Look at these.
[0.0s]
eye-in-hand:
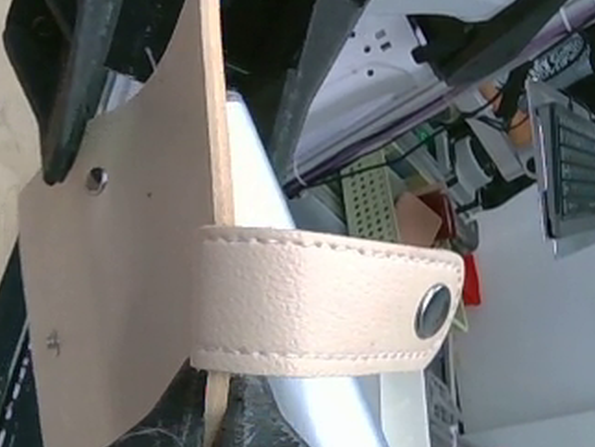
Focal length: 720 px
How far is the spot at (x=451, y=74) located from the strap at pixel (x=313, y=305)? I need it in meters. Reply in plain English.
Looks like 0.477 m.
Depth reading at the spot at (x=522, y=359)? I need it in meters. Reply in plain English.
Roughly 2.981 m from the viewpoint.
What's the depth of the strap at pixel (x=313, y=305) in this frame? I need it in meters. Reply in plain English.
Its depth is about 0.105 m.
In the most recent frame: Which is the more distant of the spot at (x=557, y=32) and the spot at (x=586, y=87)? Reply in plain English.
The spot at (x=586, y=87) is farther.
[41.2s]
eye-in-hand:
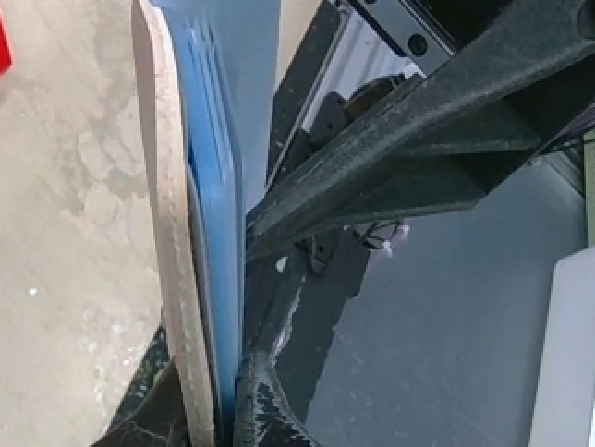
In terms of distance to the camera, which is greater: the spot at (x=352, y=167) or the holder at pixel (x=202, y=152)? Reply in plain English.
The spot at (x=352, y=167) is deeper.
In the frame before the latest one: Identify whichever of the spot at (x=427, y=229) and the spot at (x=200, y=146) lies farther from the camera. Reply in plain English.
The spot at (x=427, y=229), I'd say.
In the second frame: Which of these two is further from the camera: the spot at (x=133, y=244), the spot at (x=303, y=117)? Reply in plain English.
I think the spot at (x=303, y=117).
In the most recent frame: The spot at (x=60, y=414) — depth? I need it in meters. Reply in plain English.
0.489 m, roughly.
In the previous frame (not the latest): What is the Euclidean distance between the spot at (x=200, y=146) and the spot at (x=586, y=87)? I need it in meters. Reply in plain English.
1.635 m
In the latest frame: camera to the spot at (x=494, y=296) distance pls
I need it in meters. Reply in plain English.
Roughly 0.838 m.
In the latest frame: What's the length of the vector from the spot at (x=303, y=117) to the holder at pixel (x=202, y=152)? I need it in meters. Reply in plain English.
Around 0.665 m.
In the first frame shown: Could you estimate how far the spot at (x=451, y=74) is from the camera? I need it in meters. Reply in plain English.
It's 0.551 m away.
